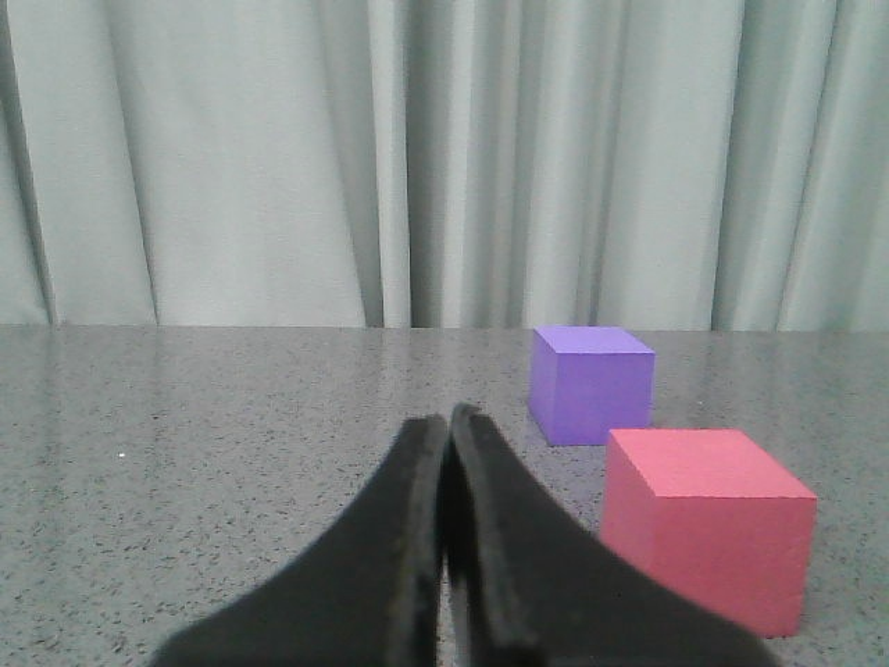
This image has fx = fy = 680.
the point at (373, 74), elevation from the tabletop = 23.7 cm
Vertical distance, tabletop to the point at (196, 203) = 11.8 cm
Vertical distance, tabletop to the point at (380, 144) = 17.7 cm
